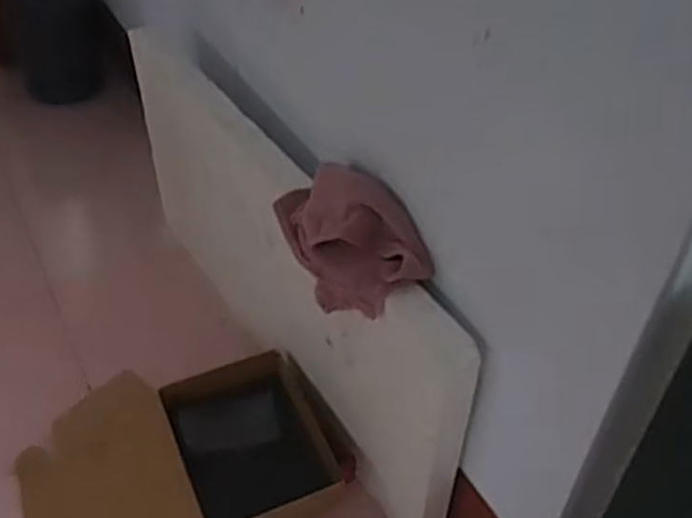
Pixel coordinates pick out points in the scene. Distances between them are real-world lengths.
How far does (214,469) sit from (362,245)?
625 mm

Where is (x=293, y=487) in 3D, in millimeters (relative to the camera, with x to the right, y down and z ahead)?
(-106, 463, 1509)

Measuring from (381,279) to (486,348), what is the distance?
19.4 centimetres

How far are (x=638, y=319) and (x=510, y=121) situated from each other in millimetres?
303

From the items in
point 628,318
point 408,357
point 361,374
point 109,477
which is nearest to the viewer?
point 628,318

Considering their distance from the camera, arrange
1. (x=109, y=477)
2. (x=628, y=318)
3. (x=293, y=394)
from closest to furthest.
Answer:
1. (x=628, y=318)
2. (x=109, y=477)
3. (x=293, y=394)

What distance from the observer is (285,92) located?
4.846 ft

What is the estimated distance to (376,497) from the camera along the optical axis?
1.537 metres

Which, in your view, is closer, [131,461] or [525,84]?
[525,84]

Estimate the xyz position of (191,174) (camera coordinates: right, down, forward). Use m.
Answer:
(-0.406, -0.222, 1.988)

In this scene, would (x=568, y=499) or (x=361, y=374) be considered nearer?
(x=568, y=499)

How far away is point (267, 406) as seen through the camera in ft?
5.430

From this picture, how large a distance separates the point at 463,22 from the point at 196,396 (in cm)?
103.3

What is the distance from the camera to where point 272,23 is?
1.428 metres

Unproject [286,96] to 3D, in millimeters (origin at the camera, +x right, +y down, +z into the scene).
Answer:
(-117, -318, 1476)

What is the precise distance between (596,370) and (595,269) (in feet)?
0.435

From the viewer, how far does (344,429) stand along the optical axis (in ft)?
5.274

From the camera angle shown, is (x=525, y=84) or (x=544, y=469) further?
(x=544, y=469)

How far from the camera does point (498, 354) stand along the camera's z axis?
1128mm

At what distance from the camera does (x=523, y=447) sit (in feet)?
3.753

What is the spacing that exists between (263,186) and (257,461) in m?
0.569

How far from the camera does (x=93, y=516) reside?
1.473 m

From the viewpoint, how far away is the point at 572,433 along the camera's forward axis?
100.6 cm
